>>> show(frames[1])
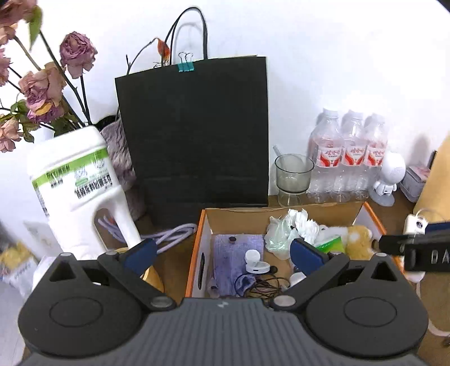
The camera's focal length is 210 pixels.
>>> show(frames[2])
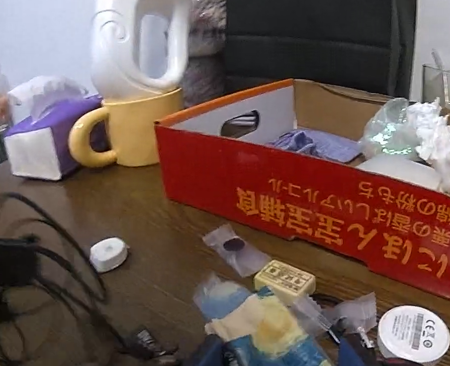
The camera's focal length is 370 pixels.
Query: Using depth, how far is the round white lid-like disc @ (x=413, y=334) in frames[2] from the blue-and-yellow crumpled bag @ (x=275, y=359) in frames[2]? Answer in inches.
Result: Roughly 3.5 in in a straight line.
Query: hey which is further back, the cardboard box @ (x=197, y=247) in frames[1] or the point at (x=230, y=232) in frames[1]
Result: The point at (x=230, y=232) in frames[1] is further away.
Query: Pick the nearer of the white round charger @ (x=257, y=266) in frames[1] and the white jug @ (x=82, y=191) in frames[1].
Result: Pretty sure it's the white jug.
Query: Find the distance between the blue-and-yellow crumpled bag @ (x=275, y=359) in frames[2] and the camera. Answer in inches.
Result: It's 4.8 in away.
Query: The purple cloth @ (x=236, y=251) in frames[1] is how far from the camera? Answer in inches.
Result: 14.6 in, roughly.
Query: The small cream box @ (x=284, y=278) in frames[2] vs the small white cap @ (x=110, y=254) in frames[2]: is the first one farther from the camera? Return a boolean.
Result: False
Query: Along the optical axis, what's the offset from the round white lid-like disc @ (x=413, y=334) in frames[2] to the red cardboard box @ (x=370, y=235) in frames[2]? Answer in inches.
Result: Depth difference is 1.9 in.
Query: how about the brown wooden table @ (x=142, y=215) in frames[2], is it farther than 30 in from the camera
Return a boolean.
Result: False
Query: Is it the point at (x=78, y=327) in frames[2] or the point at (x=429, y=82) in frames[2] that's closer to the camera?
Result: The point at (x=78, y=327) in frames[2] is closer.
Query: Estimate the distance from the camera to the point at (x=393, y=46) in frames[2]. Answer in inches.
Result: That's 15.1 in.
